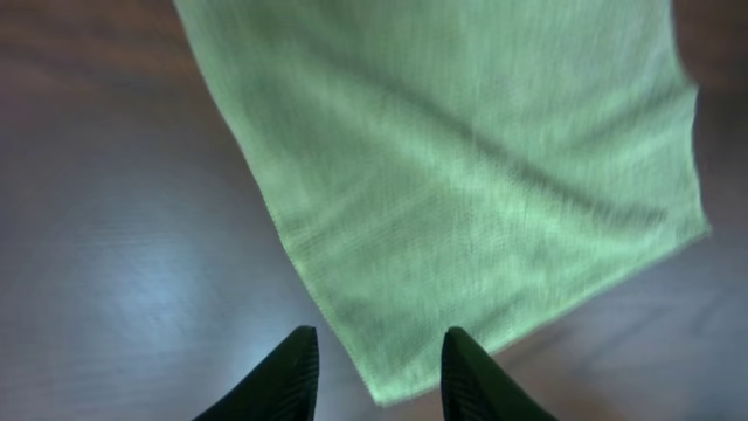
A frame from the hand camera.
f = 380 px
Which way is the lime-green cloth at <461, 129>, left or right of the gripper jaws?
right
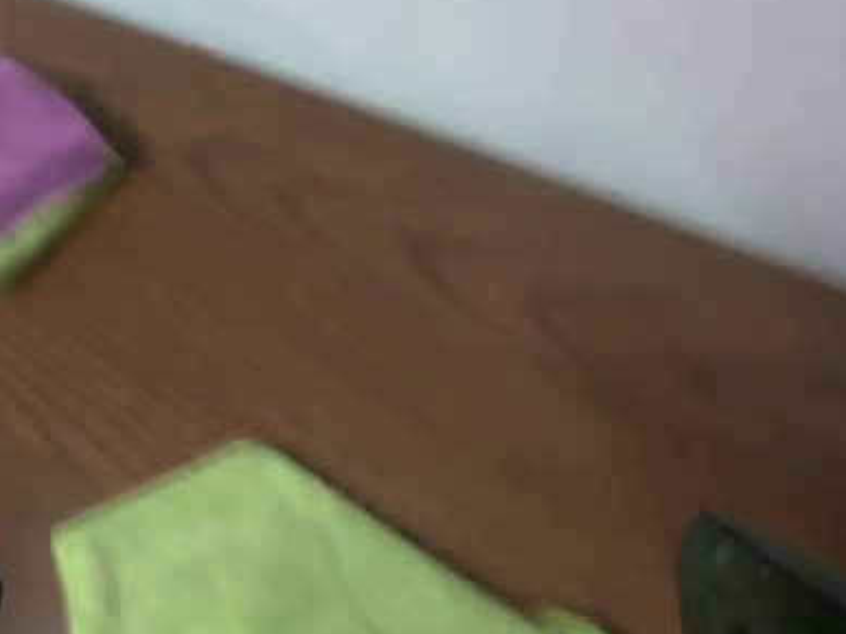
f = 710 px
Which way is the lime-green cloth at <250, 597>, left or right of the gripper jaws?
left
